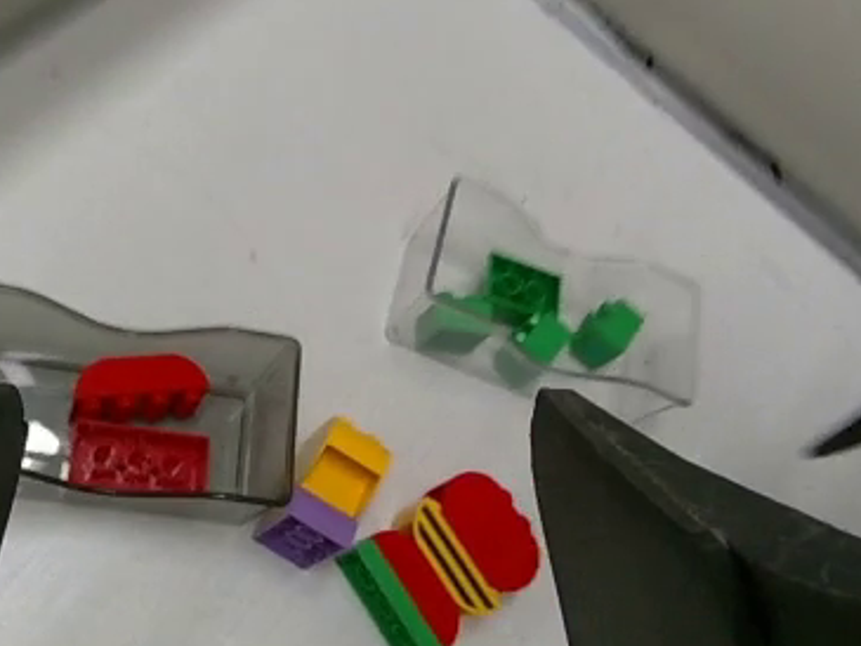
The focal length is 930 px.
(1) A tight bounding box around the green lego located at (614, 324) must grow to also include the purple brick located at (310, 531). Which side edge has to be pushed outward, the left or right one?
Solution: left
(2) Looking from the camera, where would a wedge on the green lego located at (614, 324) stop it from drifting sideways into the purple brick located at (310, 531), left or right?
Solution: left
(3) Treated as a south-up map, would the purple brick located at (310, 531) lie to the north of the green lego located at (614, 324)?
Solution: yes
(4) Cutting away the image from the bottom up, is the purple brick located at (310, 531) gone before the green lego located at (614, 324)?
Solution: yes
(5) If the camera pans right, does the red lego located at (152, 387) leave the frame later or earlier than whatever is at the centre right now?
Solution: earlier
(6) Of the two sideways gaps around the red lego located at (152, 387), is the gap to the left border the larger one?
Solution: no
